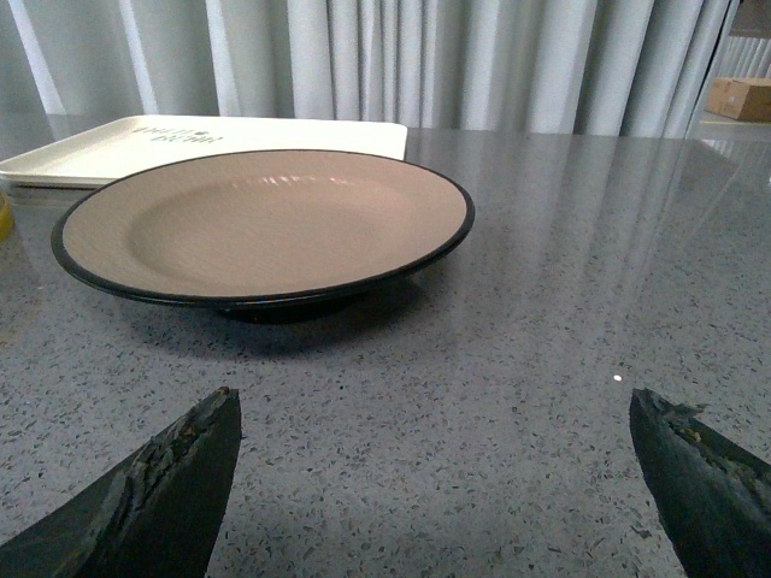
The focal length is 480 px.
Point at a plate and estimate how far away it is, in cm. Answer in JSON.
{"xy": [266, 222], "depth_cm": 32.4}
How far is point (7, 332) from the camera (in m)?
0.25
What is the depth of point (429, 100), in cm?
67.8
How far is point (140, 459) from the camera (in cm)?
7.4
